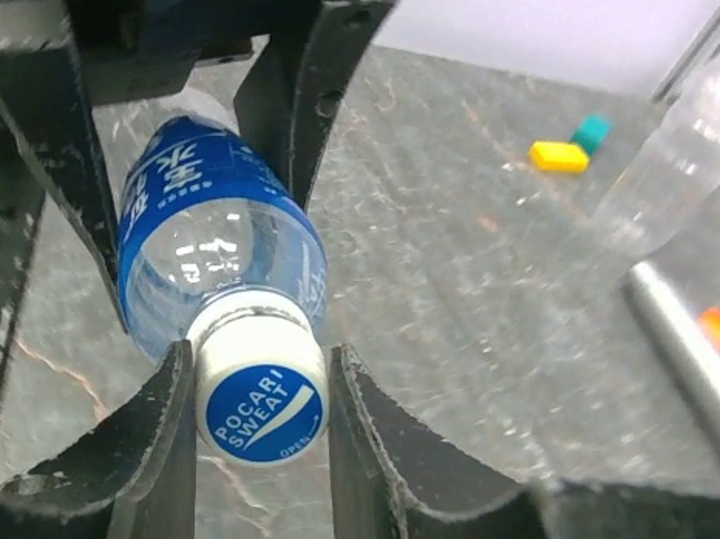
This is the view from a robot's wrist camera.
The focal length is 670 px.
If this photo were rotated 180 degrees, which would then sit nearer the bottom edge, the blue-labelled bottle near (221, 250) or the white cap near (261, 369)? Return JSON. Answer: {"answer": "the blue-labelled bottle"}
Would cropping away the left half of this picture keep the blue-labelled bottle near (221, 250) in view? Return JSON. Answer: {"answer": "no"}
